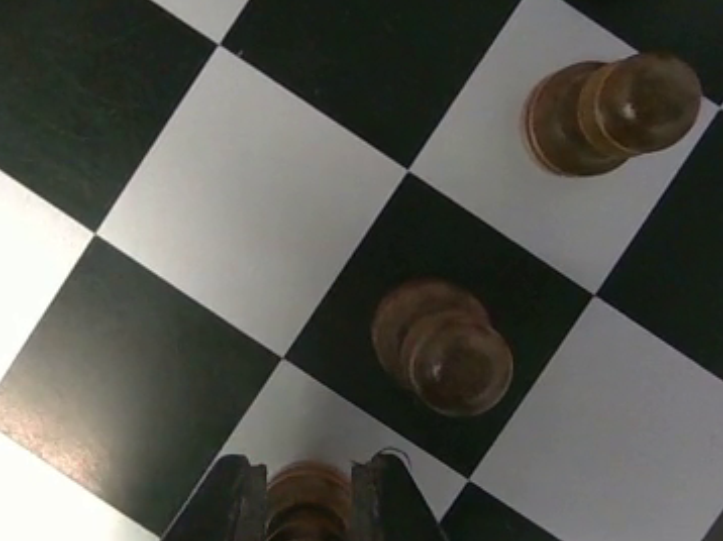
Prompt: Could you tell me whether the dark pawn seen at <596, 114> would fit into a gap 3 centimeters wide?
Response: yes

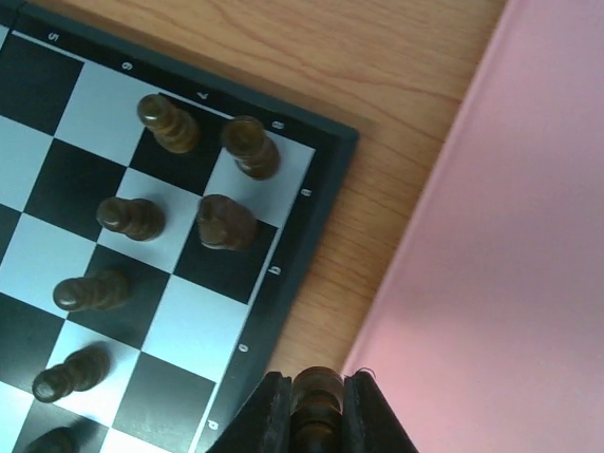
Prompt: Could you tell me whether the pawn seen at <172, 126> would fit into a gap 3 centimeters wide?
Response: yes

